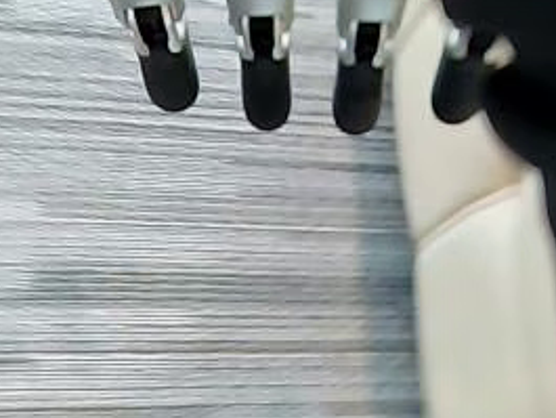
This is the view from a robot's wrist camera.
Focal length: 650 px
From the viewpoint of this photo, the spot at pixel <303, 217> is 67.1cm away.
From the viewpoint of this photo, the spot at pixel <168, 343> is 60.7cm away.
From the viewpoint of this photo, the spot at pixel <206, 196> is 66.1cm away.
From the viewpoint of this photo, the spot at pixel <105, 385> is 58.8cm away.
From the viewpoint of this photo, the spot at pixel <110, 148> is 66.4cm away.
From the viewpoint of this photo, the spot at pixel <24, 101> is 67.0cm away.
